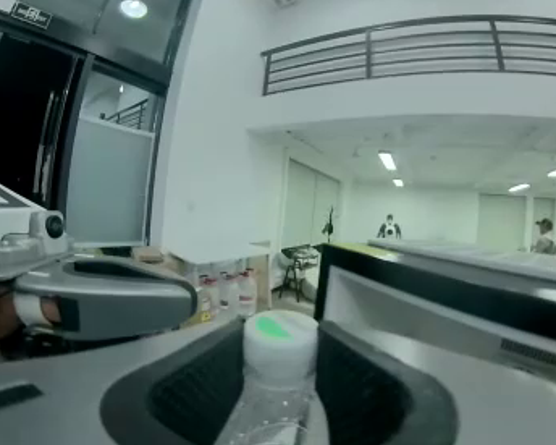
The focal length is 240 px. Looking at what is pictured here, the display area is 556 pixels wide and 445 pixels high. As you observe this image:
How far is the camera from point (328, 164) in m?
5.87

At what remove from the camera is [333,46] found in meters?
2.78

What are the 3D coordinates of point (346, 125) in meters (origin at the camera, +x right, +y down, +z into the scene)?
(0.848, -1.190, 2.770)

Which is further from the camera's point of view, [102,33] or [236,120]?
[236,120]

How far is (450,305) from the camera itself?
0.15 metres

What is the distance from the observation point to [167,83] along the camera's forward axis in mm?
2413

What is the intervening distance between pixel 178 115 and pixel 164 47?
1.00 m

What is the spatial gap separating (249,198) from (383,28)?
3.05 meters

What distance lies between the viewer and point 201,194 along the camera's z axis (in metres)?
2.85

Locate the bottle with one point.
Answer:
(269, 436)

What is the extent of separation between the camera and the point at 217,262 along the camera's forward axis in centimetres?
270.5

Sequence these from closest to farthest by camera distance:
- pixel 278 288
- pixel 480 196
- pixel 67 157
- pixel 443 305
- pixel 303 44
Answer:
1. pixel 443 305
2. pixel 67 157
3. pixel 303 44
4. pixel 278 288
5. pixel 480 196

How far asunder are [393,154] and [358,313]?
4.02 metres

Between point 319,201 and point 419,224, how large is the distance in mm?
2955

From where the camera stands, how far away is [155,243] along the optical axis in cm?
250.8

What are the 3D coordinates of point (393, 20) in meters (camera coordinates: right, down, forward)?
(1.517, -2.630, 2.366)

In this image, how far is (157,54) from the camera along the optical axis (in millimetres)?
2328

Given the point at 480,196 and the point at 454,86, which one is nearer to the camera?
the point at 454,86
